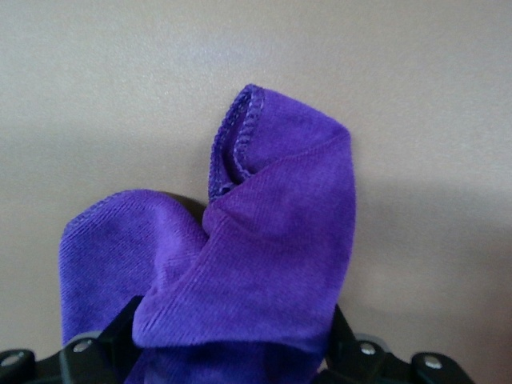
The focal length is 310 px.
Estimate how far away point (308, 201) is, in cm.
12.4
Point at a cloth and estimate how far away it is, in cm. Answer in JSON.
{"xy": [241, 290], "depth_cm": 10.5}
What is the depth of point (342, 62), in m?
0.134
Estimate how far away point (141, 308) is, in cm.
10.6
